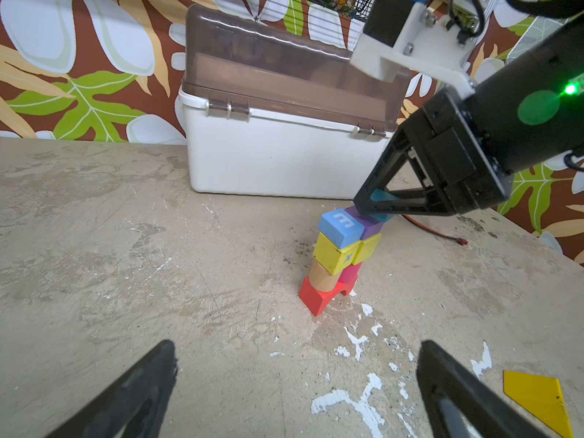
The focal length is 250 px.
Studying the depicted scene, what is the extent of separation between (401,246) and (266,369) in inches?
11.14

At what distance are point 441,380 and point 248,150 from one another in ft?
1.078

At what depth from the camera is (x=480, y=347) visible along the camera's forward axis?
27.9cm

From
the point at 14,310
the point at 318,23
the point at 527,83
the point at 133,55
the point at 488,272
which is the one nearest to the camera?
the point at 527,83

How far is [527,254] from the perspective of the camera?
1.554ft

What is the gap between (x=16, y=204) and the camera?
29.0cm

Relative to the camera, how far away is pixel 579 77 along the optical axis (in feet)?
0.361

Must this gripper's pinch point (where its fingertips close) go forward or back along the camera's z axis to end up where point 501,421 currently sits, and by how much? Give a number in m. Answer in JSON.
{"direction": "back", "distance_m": 0.035}

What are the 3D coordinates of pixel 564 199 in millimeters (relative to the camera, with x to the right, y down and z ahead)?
(625, -43, 551)

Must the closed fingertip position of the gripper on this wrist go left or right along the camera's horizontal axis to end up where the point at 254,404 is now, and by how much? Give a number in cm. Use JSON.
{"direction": "left", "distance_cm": 3.0}

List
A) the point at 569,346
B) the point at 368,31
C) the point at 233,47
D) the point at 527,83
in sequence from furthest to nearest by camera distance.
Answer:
the point at 569,346 → the point at 233,47 → the point at 368,31 → the point at 527,83

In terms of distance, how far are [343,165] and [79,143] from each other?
0.449 metres

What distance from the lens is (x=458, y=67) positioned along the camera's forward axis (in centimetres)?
15.5

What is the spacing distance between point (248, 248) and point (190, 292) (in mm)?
88

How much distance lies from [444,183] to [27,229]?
39.7cm

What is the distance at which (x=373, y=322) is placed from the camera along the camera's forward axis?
273mm

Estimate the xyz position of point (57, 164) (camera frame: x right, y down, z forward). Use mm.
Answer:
(-343, -74, 365)

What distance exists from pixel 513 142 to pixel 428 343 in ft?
0.385

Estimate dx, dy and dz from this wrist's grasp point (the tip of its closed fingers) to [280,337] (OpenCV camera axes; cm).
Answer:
(-1.2, 5.6, 14.2)

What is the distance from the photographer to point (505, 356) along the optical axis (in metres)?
0.277

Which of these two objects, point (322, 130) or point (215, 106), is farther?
point (322, 130)

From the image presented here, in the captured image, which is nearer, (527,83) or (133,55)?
(527,83)

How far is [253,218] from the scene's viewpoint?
1.208ft

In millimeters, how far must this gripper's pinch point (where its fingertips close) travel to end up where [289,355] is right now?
147

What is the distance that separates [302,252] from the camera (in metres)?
0.337

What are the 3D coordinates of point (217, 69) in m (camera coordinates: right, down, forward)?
(-0.089, -0.167, 0.295)

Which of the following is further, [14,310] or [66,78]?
[66,78]
